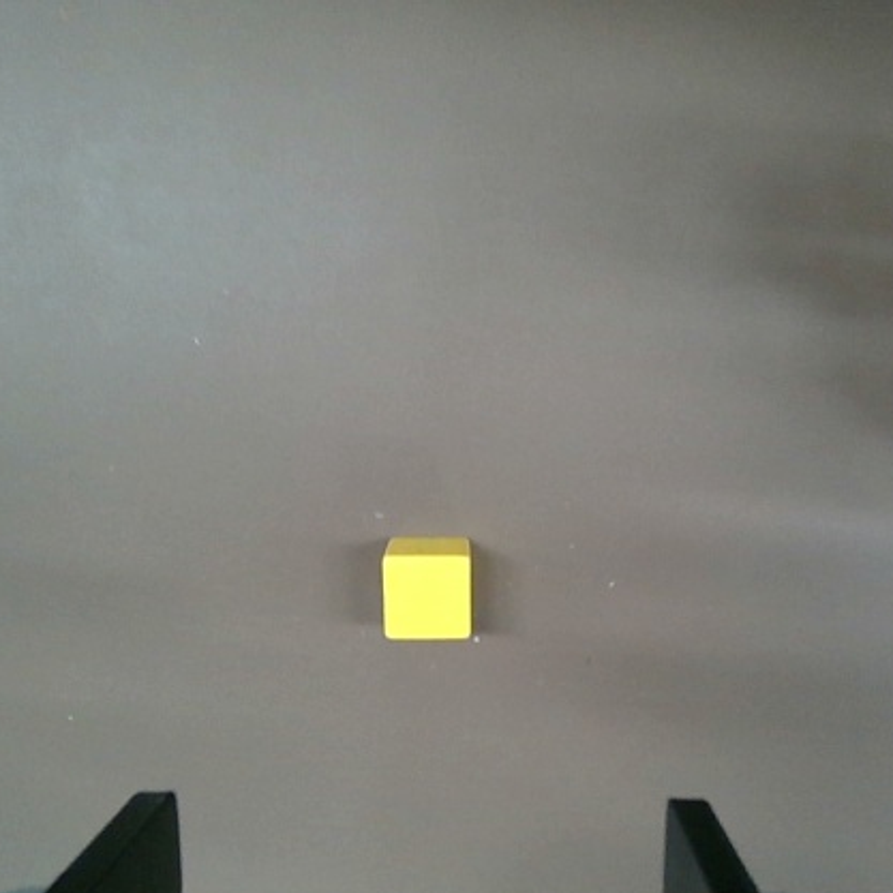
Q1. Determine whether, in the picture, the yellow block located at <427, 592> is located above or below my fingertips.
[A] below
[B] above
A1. B

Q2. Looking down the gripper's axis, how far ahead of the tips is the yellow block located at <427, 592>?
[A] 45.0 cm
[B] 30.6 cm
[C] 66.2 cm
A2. B

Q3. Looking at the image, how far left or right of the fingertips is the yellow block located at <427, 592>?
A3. Left: 1.9 cm.

